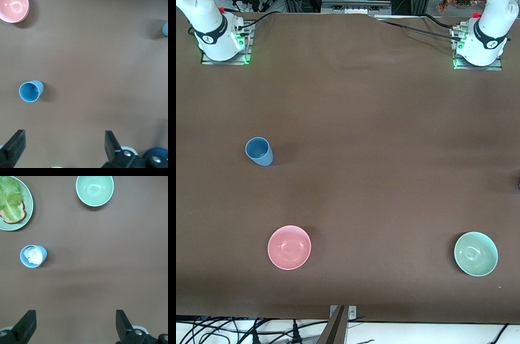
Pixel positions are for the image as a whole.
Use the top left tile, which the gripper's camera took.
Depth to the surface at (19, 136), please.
Around 13.1 centimeters
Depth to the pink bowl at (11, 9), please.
Around 52.8 centimeters
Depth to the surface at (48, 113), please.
Around 63.2 centimeters
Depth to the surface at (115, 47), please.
Around 58.1 centimeters
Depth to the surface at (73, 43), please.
Around 57.3 centimeters
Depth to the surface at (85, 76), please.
Around 60.2 centimeters
